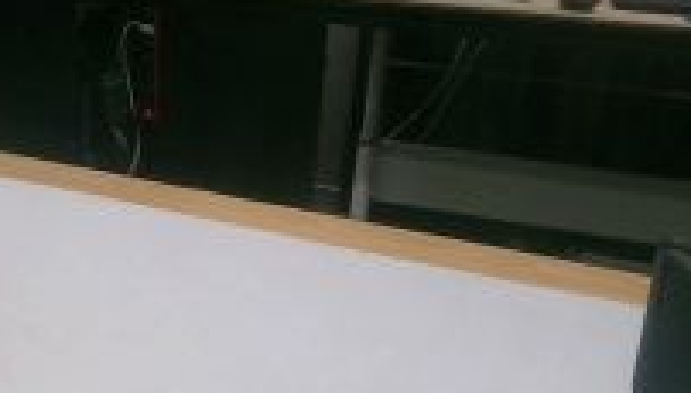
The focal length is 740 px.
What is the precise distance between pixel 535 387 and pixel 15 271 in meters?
0.253

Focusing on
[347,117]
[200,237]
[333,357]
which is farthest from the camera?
[347,117]

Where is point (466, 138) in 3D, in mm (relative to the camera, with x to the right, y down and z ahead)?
(337, -166, 2231)

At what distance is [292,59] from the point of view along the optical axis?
213.4 centimetres

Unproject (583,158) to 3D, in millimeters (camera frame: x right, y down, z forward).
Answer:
(632, -100, 2156)

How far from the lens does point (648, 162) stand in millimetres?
2102

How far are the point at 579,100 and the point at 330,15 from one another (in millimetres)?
1159

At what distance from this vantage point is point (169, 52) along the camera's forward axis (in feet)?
7.387

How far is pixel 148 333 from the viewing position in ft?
1.058

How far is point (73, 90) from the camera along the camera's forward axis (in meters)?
1.662

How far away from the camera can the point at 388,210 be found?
2089 mm

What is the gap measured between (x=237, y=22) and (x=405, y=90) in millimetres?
526

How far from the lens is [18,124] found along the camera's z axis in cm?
168.3

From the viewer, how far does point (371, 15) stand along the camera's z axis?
3.727 ft

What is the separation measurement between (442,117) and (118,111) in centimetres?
93.8

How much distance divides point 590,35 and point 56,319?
0.952m

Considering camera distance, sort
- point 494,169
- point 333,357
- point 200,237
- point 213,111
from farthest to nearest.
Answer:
1. point 213,111
2. point 494,169
3. point 200,237
4. point 333,357

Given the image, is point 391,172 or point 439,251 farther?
point 391,172

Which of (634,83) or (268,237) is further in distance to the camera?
(634,83)

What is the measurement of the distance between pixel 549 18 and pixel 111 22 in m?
1.310

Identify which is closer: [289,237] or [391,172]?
[289,237]

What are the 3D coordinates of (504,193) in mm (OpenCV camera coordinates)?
(371, -7, 1870)

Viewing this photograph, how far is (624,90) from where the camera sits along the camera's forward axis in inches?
81.02
